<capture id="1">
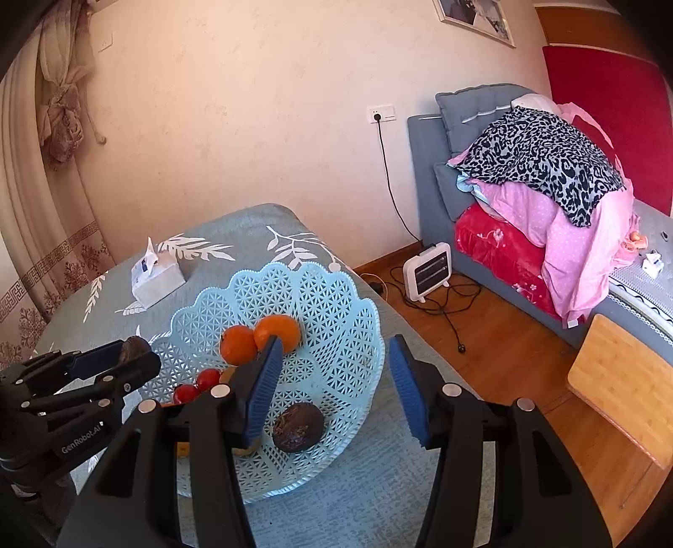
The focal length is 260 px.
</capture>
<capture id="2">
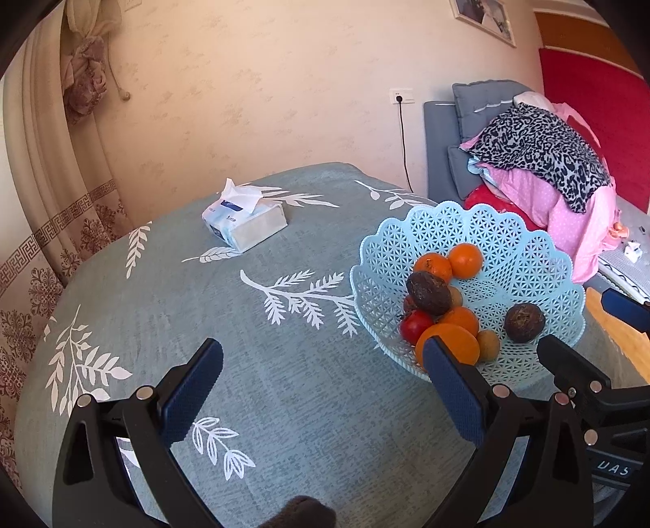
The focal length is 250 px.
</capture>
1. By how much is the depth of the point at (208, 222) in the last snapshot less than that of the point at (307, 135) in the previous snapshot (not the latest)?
73 centimetres.
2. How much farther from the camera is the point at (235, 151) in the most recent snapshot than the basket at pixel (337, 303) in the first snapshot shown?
77 centimetres.
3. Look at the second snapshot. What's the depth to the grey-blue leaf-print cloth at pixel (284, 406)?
17 centimetres.
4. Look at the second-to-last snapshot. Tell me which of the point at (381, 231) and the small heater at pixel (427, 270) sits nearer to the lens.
The small heater at pixel (427, 270).
